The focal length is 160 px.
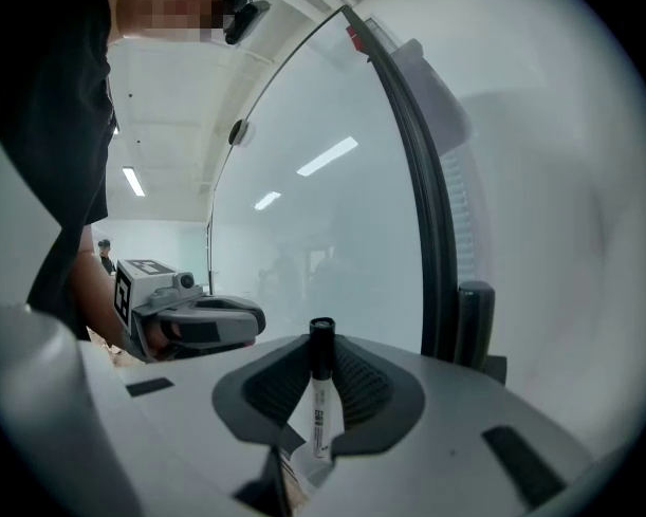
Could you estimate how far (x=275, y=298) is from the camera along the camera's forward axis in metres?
0.272

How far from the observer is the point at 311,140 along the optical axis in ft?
0.617

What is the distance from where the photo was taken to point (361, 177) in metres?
0.134

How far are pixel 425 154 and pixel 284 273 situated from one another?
0.223 meters

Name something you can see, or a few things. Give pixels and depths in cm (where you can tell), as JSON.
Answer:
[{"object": "whiteboard marker", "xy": [319, 393]}, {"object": "black cylindrical fitting", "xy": [476, 324]}, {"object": "black frame bar", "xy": [421, 199], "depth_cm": 9.1}]

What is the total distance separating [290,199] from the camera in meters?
0.228

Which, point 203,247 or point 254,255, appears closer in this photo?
point 254,255

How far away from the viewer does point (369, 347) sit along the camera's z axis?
0.085 meters

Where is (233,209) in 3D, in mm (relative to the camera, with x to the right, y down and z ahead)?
(-311, -169, 497)

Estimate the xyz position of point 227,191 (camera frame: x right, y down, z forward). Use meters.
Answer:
(-0.405, -0.284, 0.591)

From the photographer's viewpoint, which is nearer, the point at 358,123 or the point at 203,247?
the point at 358,123

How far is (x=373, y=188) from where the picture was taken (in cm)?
12.6

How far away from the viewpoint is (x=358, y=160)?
0.135m

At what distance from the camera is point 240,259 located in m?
0.426

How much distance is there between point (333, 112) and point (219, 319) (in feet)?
0.832

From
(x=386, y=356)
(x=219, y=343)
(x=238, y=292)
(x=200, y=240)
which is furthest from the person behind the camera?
(x=200, y=240)

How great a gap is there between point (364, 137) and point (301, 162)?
4.14 inches

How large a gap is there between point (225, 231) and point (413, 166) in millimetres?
684
